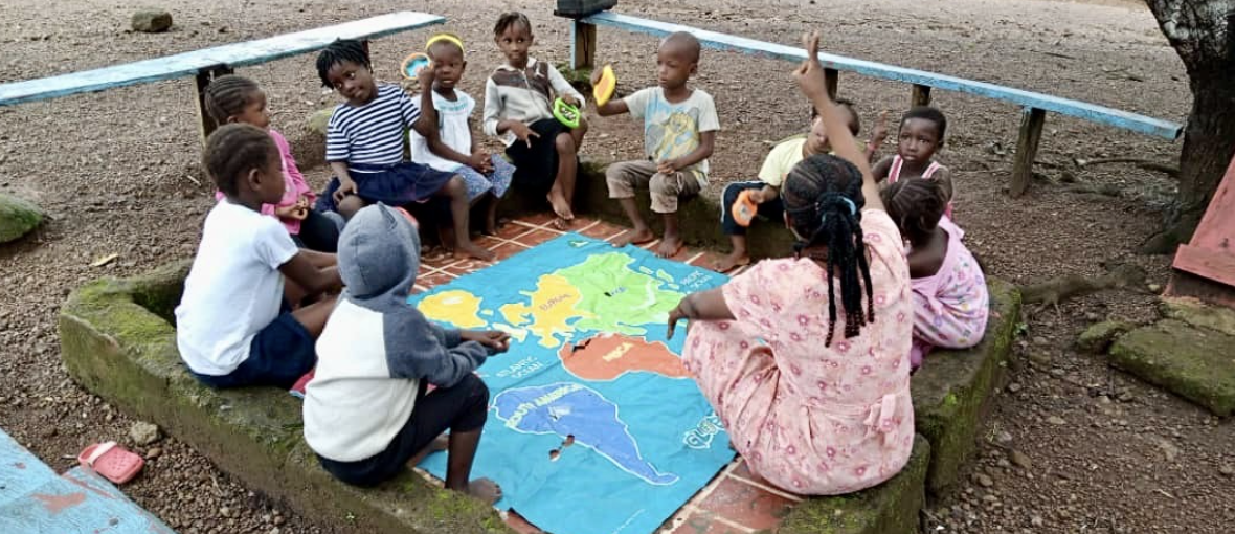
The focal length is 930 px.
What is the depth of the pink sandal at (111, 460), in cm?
329.5
